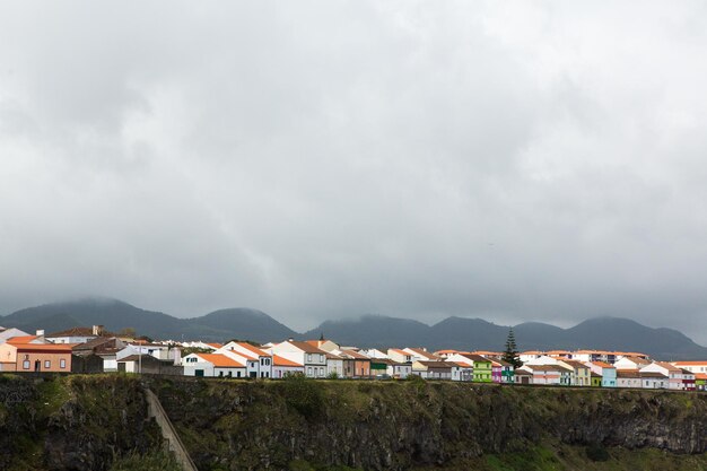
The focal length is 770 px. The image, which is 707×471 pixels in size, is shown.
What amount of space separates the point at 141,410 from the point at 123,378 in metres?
3.43

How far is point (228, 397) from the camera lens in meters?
79.7

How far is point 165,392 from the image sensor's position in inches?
2990

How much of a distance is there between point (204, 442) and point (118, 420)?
31.1ft

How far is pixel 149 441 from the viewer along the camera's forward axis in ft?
228

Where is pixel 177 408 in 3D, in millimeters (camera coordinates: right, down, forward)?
(-17379, 17100, 75875)

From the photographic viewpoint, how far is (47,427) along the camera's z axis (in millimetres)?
64312

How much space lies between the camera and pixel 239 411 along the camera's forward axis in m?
79.2

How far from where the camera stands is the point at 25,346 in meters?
78.9

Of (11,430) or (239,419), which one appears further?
(239,419)

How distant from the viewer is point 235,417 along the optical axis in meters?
78.5

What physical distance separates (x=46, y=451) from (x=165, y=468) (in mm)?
9799

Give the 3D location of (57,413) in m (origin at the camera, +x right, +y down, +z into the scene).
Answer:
(-25.06, 15.08, 64.81)

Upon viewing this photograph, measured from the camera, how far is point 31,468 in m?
61.2

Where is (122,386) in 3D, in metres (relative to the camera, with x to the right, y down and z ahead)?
(-21.46, 14.06, 71.25)

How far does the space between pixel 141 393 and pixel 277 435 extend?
49.0 feet

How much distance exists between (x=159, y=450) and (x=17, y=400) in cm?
1296

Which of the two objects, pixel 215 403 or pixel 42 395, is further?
pixel 215 403

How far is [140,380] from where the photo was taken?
74.3 metres

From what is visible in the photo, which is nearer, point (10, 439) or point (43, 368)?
point (10, 439)

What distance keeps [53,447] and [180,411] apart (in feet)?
47.9
